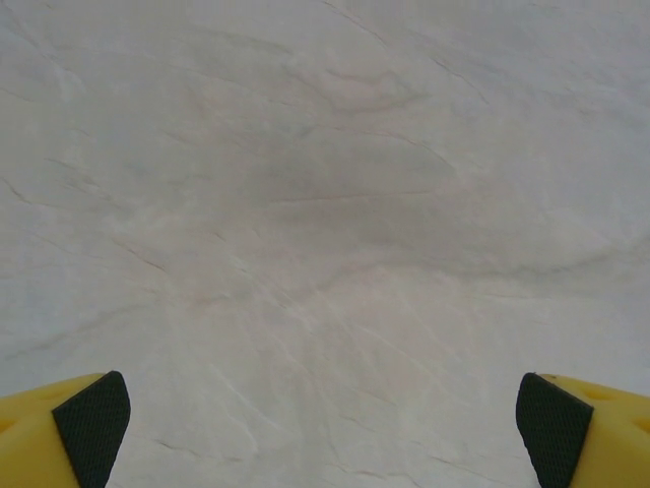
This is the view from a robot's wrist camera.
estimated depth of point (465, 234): 9.7 inches
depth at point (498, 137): 10.3 inches
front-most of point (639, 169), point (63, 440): Point (63, 440)
